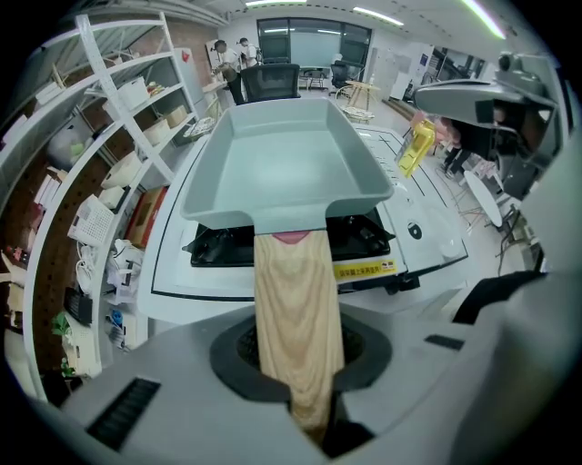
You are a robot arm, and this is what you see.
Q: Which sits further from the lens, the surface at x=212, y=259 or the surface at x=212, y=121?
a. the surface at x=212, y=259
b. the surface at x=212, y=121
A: b.
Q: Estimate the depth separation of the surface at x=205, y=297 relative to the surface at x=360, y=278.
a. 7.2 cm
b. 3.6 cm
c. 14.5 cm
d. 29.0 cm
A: a.
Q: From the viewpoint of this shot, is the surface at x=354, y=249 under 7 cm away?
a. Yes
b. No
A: b.
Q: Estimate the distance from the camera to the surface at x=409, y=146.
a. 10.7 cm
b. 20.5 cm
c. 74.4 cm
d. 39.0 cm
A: b.
